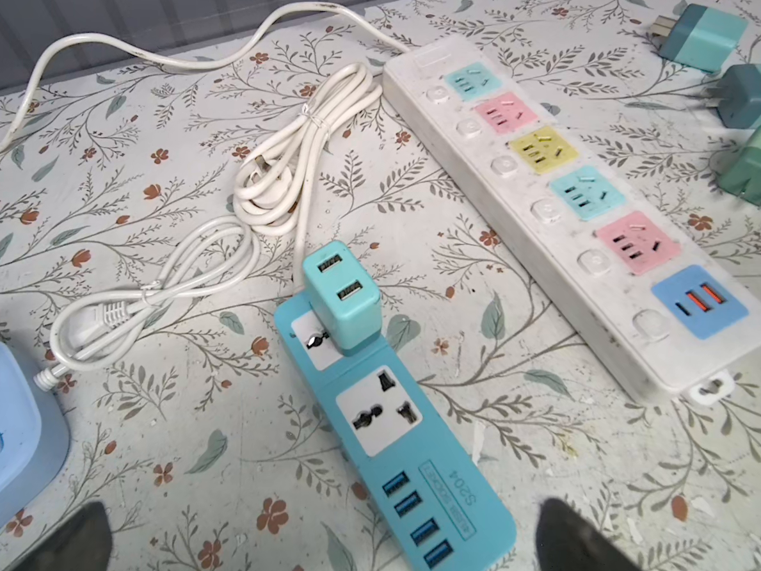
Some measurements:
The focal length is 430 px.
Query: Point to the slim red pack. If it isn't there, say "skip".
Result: skip
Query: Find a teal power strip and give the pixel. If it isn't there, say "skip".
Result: (404, 447)
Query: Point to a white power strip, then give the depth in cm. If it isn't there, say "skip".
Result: (572, 207), 27 centimeters
